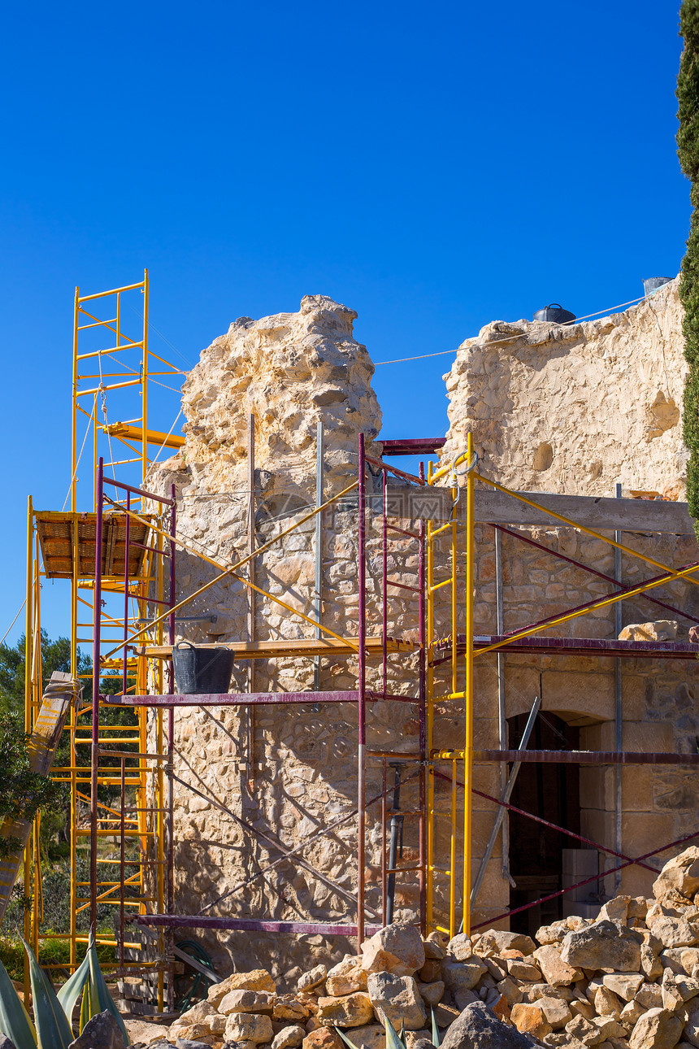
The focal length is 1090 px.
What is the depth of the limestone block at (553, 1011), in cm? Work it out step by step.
Opposite edges: (541, 997), (563, 1027)
Physical span ≈ 20.0 cm
Span in pixels = √((563 - 541)² + (1027 - 997)²) = 37 px
Distance from the camera = focal length × physical span / span in pixels = 1090 × 20.0 / 37 = 589.2 cm
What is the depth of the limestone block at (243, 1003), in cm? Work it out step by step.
Opposite edges: (220, 1001), (274, 1000)
Physical span ≈ 28.8 cm
Span in pixels = √((274 - 220)² + (1001 - 1000)²) = 54 px
Distance from the camera = focal length × physical span / span in pixels = 1090 × 28.8 / 54 = 581.3 cm
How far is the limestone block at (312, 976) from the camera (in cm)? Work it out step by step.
Opposite edges: (297, 988), (327, 970)
Physical span ≈ 19.6 cm
Span in pixels = √((327 - 297)² + (988 - 970)²) = 35 px
Distance from the camera = focal length × physical span / span in pixels = 1090 × 19.6 / 35 = 610.4 cm
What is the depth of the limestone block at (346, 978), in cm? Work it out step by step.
Opposite edges: (326, 979), (367, 979)
Physical span ≈ 22.1 cm
Span in pixels = 367 - 326 = 41 px
Distance from the camera = focal length × physical span / span in pixels = 1090 × 22.1 / 41 = 587.5 cm
